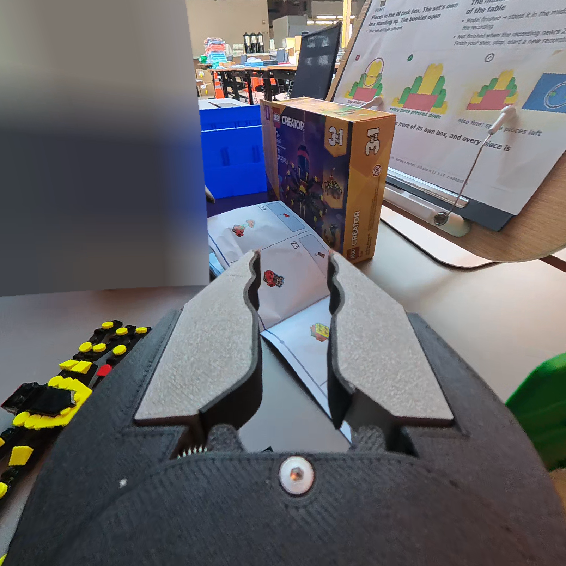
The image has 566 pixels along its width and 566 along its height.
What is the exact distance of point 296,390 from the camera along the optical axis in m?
0.20

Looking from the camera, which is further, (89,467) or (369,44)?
(369,44)

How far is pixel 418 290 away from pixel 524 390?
0.612 ft

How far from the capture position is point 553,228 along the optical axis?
0.19 metres

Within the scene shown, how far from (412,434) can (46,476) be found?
0.07m

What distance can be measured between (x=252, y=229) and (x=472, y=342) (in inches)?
8.56

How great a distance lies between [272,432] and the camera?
17.7 centimetres

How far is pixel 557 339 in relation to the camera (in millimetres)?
215

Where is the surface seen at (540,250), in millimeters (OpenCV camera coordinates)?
(181, -22, 190)

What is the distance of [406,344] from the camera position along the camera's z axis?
0.265 feet

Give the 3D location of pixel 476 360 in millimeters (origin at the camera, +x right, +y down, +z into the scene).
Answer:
(144, 58, 205)

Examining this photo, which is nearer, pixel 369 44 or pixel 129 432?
pixel 129 432

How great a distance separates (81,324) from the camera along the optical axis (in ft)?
0.86

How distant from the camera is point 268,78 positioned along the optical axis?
4084 millimetres

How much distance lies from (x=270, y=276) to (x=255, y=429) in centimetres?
12.9

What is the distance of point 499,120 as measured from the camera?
0.675ft

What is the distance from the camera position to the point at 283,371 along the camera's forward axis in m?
0.21

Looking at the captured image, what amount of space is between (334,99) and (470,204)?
0.830 feet

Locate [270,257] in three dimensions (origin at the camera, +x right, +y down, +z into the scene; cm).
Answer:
(-1.1, -2.5, 27.2)

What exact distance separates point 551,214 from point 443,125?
0.405 feet

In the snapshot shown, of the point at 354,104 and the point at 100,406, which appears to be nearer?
the point at 100,406
